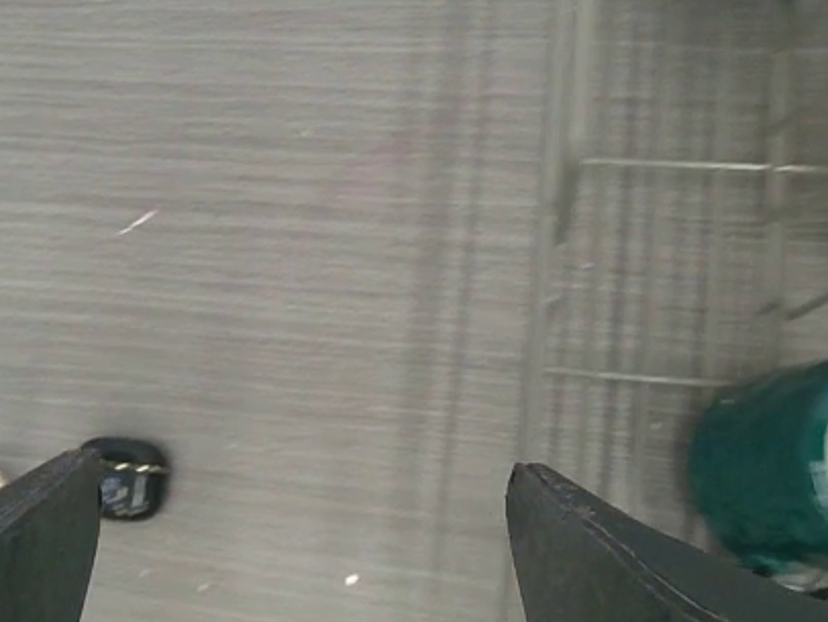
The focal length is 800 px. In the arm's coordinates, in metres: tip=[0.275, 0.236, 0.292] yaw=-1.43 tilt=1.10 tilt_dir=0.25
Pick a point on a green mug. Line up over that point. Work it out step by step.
Green mug: pixel (826, 461)
Going straight down, the gripper lands at: (416, 537)
Error right in the image: about 0.148 m
Error up in the image: about 0.020 m
Image right, in the arm's axes = (cos(yaw), sin(yaw)) = (cos(-1.43), sin(-1.43)) = (0.140, -0.990)
Image up, in the arm's axes = (-sin(yaw), cos(yaw)) = (0.990, 0.140)
Move = error right * image right + error up * image up = 0.148 * (0.140, -0.990) + 0.020 * (0.990, 0.140) = (0.041, -0.144) m
Goal = tip + move = (0.275, 0.236) + (0.041, -0.144) = (0.316, 0.092) m
Distance to move = sqrt(0.041^2 + (-0.144)^2) = 0.150 m
Already lined up (within 0.02 m)? 0.150 >= 0.02, so no
